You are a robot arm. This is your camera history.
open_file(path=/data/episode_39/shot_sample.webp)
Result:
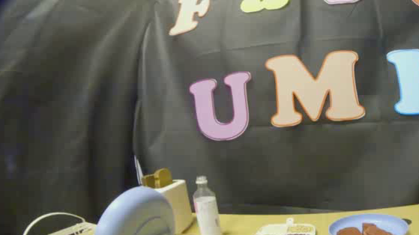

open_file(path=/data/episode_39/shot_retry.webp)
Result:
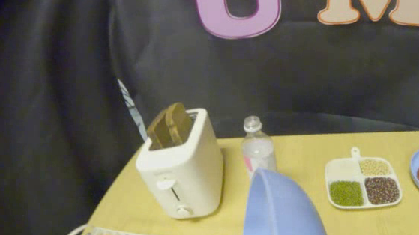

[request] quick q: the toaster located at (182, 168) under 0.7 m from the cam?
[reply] Yes
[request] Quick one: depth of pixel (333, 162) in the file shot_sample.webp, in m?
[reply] 0.816
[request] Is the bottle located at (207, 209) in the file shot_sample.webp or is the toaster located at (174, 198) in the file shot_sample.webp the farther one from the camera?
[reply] toaster
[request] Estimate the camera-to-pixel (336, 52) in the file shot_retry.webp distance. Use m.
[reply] 0.640
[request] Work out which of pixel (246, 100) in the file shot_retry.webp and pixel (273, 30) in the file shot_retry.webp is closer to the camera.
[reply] pixel (273, 30) in the file shot_retry.webp
